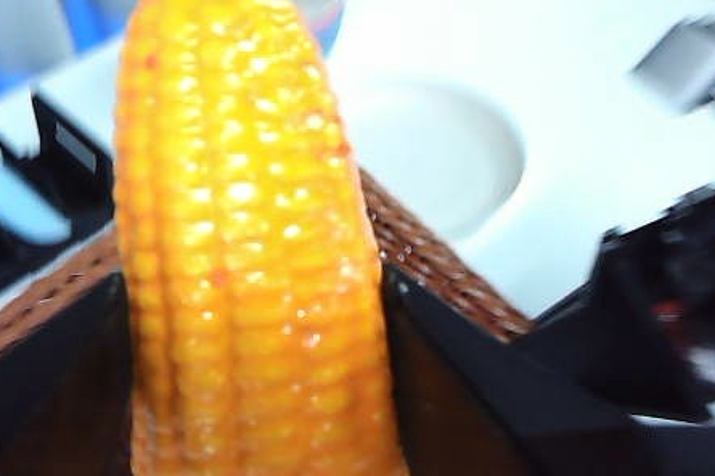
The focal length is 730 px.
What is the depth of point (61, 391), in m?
0.091
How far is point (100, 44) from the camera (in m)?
0.847
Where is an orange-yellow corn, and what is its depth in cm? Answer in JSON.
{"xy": [246, 240], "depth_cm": 11.0}
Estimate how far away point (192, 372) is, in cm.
11.0
